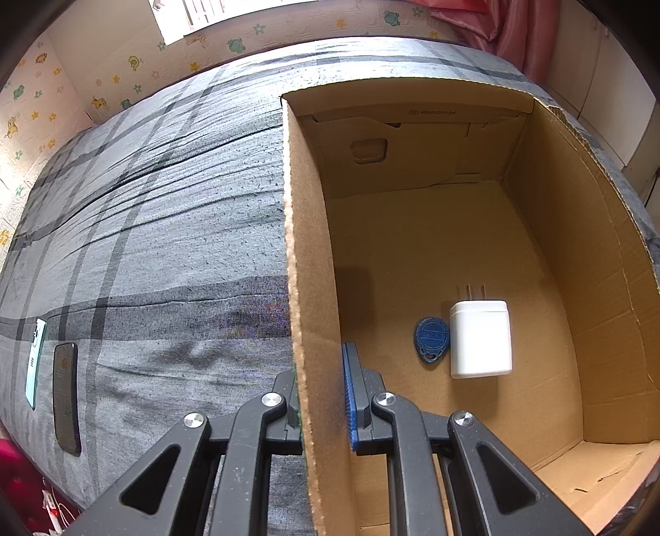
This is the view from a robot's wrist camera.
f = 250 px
Which would the camera see as farther away: the spot at pixel <203, 323> or the open cardboard box seen at <309, 247>? The spot at pixel <203, 323>
So how far away from us is the blue key fob seen at <431, 338> in this picture? Approx. 165 mm
Depth of the white charger seen at <480, 340> from the viewer? Approx. 138 mm
What's the z-distance of the spot at pixel <215, 447> from the camera? Approx. 62 mm
What distance separates the spot at pixel <201, 151> from the camera? Approx. 327 mm
